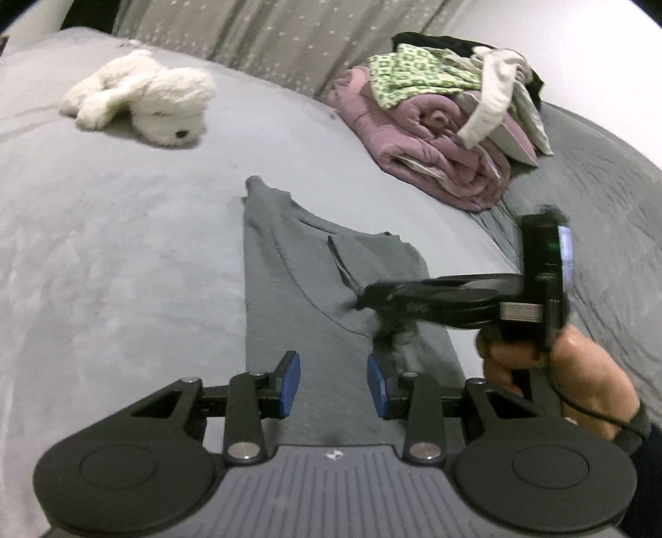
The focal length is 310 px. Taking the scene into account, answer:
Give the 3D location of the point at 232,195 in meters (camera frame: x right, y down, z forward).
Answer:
(-0.127, -0.115, 0.363)

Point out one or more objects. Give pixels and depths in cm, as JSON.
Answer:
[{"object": "curtain", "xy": [256, 33], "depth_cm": 154.2}, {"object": "rolled pink quilt", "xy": [434, 137], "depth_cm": 84.2}, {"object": "light grey bed", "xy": [124, 232], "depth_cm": 23.4}, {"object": "grey garment", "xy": [297, 265], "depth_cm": 31.3}, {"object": "white plush toy", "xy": [145, 99], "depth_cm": 30.7}]

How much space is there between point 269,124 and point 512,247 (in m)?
0.82

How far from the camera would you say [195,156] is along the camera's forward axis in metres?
0.39

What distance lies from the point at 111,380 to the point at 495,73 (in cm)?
114.2

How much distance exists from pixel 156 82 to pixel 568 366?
548 millimetres

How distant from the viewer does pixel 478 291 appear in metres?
0.20

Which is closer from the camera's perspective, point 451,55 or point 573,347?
point 573,347

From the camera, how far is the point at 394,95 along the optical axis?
81.6 centimetres

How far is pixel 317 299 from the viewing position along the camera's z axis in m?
0.29

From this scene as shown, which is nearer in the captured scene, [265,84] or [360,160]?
[360,160]

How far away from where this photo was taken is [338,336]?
0.27 metres

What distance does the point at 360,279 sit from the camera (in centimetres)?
34.2

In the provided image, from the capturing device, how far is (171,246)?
256 millimetres

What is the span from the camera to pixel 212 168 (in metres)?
0.39

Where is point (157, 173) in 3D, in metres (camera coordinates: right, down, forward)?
(-0.216, -0.141, 0.317)

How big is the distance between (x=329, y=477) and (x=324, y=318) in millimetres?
226

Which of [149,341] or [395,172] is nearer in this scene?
[149,341]
